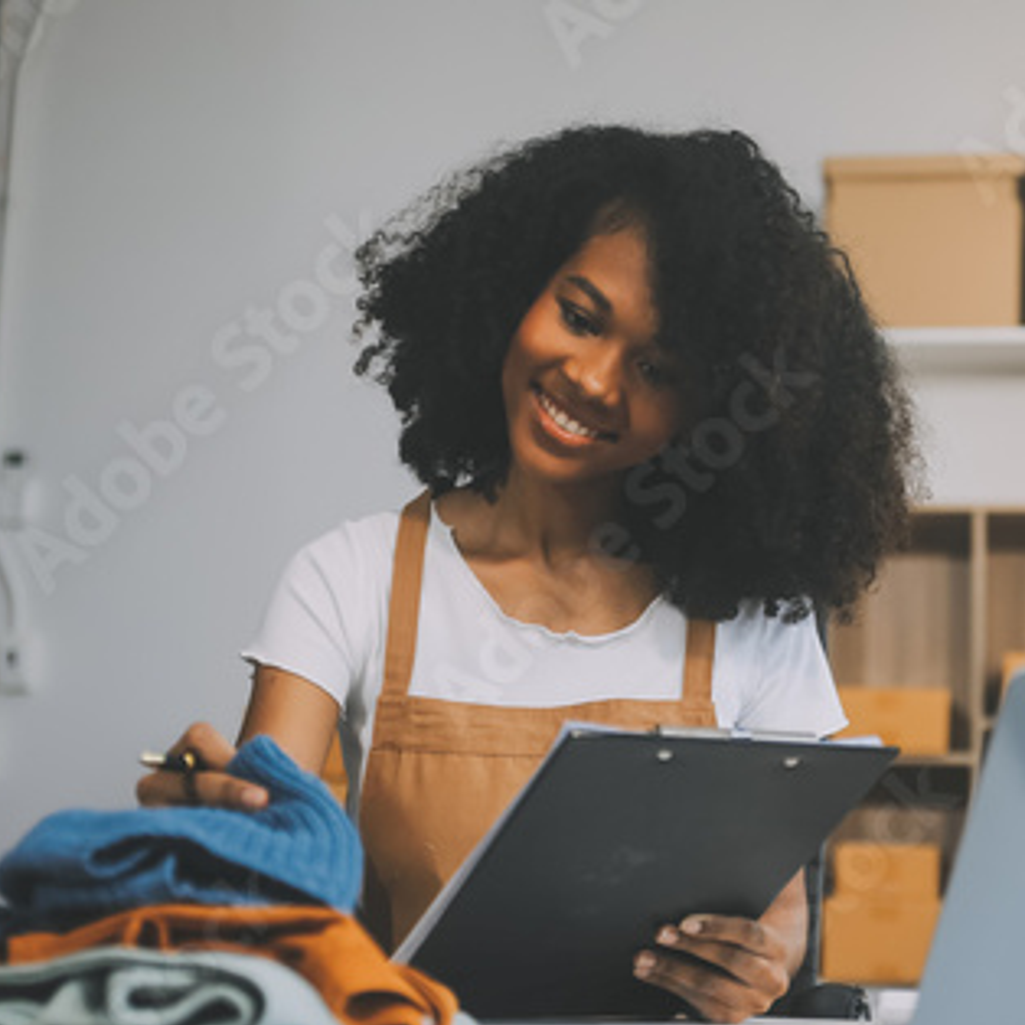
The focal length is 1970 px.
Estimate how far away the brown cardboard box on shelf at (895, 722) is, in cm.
315.4
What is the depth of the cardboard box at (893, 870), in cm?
312.1
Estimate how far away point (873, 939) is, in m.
3.086
